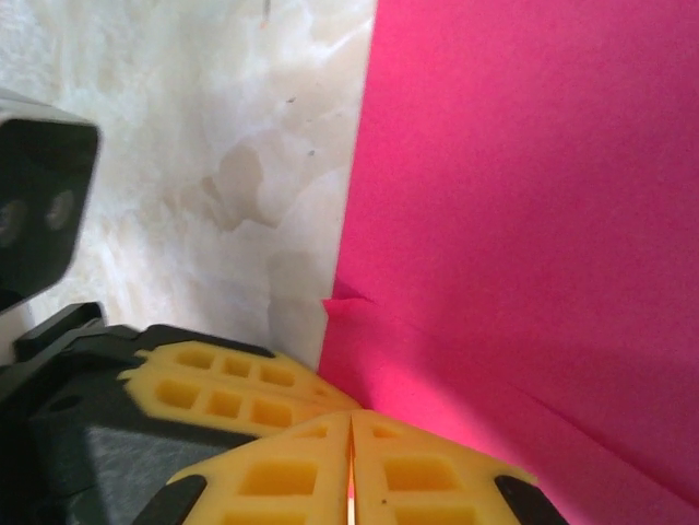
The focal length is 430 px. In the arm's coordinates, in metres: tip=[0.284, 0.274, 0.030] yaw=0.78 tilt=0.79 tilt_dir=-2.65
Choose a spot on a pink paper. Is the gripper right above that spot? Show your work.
Pink paper: at (522, 218)
Where the gripper would land: (409, 393)
Offset right in the image: about 0.025 m
Offset up in the image: about 0.046 m
Image right, in the arm's axes = (cos(yaw), sin(yaw)) = (cos(0.78), sin(0.78)) = (0.711, 0.703)
Image up, in the arm's axes = (-sin(yaw), cos(yaw)) = (-0.703, 0.711)
Move = offset right * image right + offset up * image up = 0.025 * (0.711, 0.703) + 0.046 * (-0.703, 0.711) = (-0.015, 0.050) m
Goal = tip + move = (0.284, 0.274) + (-0.015, 0.050) = (0.269, 0.324) m
Distance to move = sqrt((-0.015)^2 + 0.050^2) = 0.052 m
Lined up (within 0.02 m)? 0.052 >= 0.02, so no
